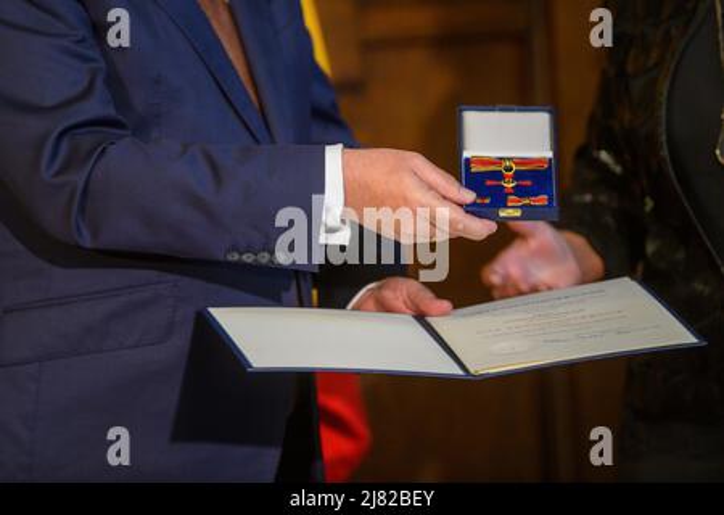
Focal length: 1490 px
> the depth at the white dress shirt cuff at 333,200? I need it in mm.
1377
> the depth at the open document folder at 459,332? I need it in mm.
1461
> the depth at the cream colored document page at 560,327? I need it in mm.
1434
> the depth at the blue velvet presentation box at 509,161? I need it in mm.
1398
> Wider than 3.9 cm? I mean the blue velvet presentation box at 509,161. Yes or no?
Yes
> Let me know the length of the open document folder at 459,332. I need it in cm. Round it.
43
